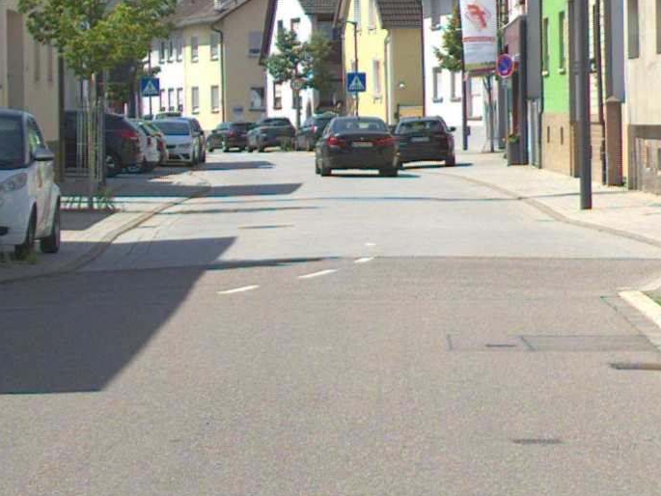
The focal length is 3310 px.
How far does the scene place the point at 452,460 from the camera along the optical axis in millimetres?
14484

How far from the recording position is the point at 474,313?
24853 mm

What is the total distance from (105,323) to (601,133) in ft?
165

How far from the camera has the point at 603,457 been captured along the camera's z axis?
14.8 meters

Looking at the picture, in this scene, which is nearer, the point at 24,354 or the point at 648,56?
the point at 24,354

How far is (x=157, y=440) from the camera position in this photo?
1540cm

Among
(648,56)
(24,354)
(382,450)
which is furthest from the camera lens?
(648,56)

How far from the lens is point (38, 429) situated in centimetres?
1604

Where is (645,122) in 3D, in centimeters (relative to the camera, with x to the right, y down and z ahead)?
(604, -241, 6322)

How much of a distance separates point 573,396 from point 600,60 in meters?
56.0

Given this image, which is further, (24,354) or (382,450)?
(24,354)

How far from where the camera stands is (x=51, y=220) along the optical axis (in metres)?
33.9

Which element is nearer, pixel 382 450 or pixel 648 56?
pixel 382 450

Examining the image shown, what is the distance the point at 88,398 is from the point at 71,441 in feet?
7.02

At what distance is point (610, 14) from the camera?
240ft

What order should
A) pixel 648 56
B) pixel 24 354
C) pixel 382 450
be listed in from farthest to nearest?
1. pixel 648 56
2. pixel 24 354
3. pixel 382 450

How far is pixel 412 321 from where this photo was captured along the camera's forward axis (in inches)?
937

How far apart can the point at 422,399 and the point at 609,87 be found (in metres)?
56.3

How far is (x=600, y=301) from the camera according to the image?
26.3m

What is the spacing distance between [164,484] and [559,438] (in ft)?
8.32

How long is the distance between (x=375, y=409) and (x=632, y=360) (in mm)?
3783

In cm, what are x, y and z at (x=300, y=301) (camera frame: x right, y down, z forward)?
(-24, 42, 2617)

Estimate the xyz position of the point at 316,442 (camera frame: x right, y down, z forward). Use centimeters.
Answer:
(-6, 89, 1532)
